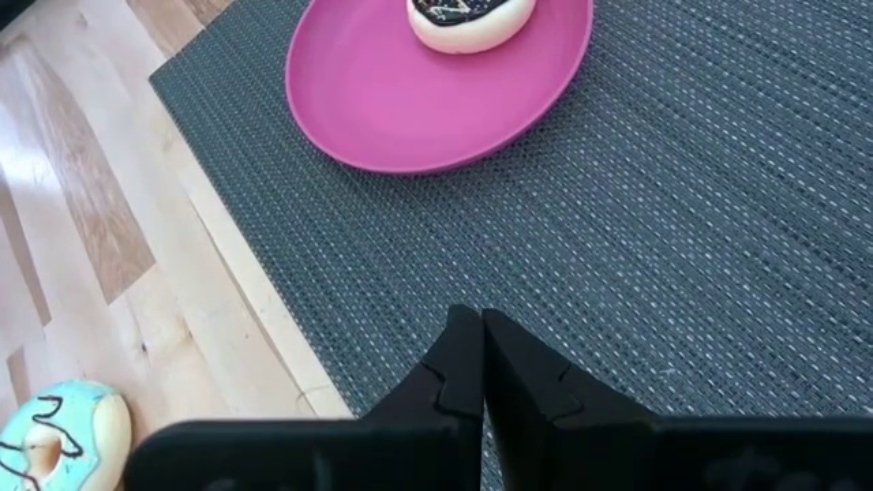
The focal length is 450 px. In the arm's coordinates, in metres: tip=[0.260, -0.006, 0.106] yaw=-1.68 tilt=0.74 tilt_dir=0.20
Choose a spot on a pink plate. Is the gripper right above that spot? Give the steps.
Pink plate: pixel (407, 109)
Spot straight below the gripper: (527, 366)
Gap right in the picture ≈ -0.065 m
Gap up in the picture ≈ 0.159 m
Picture right, in the arm's axes = (cos(yaw), sin(yaw)) = (cos(-1.68), sin(-1.68)) = (-0.109, -0.994)
Picture up, in the arm's axes = (-sin(yaw), cos(yaw)) = (0.994, -0.109)
Move = gap right × picture right + gap up × picture up = -0.065 × (-0.109, -0.994) + 0.159 × (0.994, -0.109) = (0.165, 0.047) m
Goal = tip + move = (0.260, -0.006) + (0.165, 0.047) = (0.425, 0.041) m
Length of the move = √(0.165² + 0.047²) = 0.172 m
Lined up (within 0.02 m)? 0.172 ≥ 0.02, so no
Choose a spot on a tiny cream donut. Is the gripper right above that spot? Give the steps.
Tiny cream donut: pixel (461, 26)
Spot straight below the gripper: (527, 366)
Gap right in the picture ≈ -0.023 m
Gap up in the picture ≈ 0.190 m
Picture right, in the arm's axes = (cos(yaw), sin(yaw)) = (cos(-1.68), sin(-1.68)) = (-0.109, -0.994)
Picture up, in the arm's axes = (-sin(yaw), cos(yaw)) = (0.994, -0.109)
Move = gap right × picture right + gap up × picture up = -0.023 × (-0.109, -0.994) + 0.190 × (0.994, -0.109) = (0.191, 0.002) m
Goal = tip + move = (0.260, -0.006) + (0.191, 0.002) = (0.451, -0.004) m
Length of the move = √(0.191² + 0.002²) = 0.191 m
Lined up (within 0.02 m)? 0.191 ≥ 0.02, so no
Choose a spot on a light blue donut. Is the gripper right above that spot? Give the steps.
Light blue donut: pixel (77, 394)
Spot straight below the gripper: (527, 366)
Gap right in the picture ≈ -0.257 m
Gap up in the picture ≈ -0.014 m
Picture right, in the arm's axes = (cos(yaw), sin(yaw)) = (cos(-1.68), sin(-1.68)) = (-0.109, -0.994)
Picture up, in the arm's axes = (-sin(yaw), cos(yaw)) = (0.994, -0.109)
Move = gap right × picture right + gap up × picture up = -0.257 × (-0.109, -0.994) + (-0.014) × (0.994, -0.109) = (0.014, 0.257) m
Goal = tip + move = (0.260, -0.006) + (0.014, 0.257) = (0.274, 0.251) m
Length of the move = √(0.014² + 0.257²) = 0.257 m
Lined up (within 0.02 m)? 0.257 ≥ 0.02, so no
